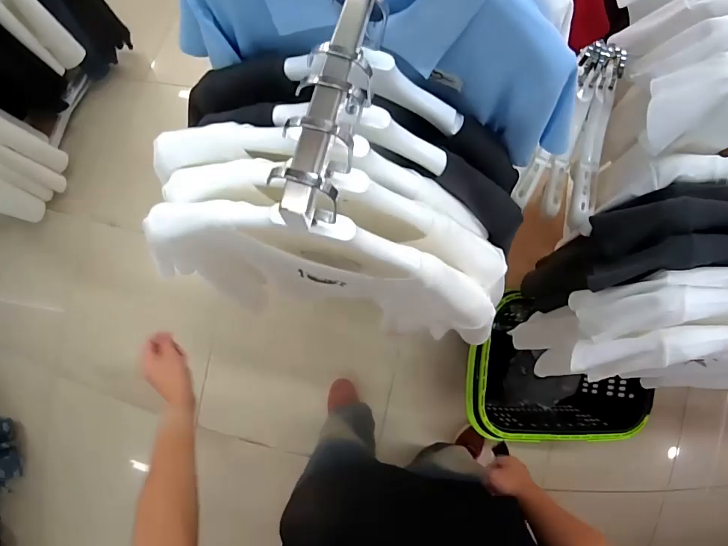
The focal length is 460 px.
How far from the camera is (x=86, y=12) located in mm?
1300

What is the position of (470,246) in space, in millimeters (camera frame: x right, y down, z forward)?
(107, -26, 459)

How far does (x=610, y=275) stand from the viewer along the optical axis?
560 mm

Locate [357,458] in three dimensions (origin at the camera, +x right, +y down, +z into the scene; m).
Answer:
(-0.010, 0.306, 0.723)

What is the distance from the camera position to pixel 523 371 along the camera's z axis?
1.413 m

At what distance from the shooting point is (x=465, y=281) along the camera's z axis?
456mm

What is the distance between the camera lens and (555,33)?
344 mm

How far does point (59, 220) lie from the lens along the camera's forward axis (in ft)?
5.071

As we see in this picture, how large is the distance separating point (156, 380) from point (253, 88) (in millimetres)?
417

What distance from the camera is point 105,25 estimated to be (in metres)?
1.433

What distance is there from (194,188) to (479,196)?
0.998ft

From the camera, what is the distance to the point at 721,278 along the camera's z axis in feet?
1.457

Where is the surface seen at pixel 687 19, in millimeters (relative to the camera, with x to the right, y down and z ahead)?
(447, -336, 446)

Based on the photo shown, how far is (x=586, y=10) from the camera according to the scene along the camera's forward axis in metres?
0.462
